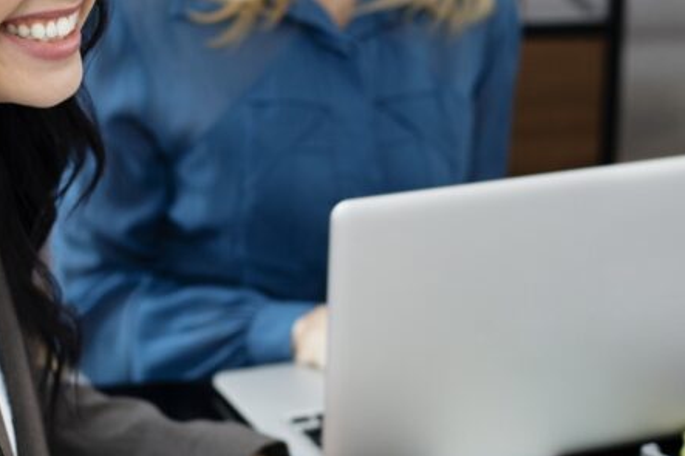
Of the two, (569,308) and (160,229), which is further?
(160,229)

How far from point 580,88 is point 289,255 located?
4.06 feet

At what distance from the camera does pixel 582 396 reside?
145 cm

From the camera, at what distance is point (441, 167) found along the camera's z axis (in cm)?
209

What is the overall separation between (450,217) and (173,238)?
29.5 inches

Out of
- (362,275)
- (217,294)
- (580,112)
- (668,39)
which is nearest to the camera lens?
(362,275)

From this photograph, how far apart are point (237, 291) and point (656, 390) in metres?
0.55

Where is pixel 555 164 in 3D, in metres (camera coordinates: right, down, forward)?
(0.41, -0.12, 3.16)

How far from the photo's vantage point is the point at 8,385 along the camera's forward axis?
1.37m

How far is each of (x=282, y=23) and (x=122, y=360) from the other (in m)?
0.45

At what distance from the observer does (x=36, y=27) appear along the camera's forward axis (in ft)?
4.10

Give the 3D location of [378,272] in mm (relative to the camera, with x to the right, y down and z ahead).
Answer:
(28, 35, 1306)

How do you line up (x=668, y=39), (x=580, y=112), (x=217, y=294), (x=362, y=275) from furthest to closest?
(x=668, y=39)
(x=580, y=112)
(x=217, y=294)
(x=362, y=275)

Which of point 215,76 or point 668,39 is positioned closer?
point 215,76

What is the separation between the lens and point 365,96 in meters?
2.03

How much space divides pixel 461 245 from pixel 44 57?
0.35 metres

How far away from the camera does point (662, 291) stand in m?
1.43

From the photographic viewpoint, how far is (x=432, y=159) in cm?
208

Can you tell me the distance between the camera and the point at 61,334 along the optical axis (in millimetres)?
1436

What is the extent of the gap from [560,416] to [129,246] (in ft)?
2.27

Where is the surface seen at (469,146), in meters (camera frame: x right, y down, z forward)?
(0.17, -0.11, 2.17)

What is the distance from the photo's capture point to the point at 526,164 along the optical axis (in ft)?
10.4

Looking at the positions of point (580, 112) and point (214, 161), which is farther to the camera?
point (580, 112)
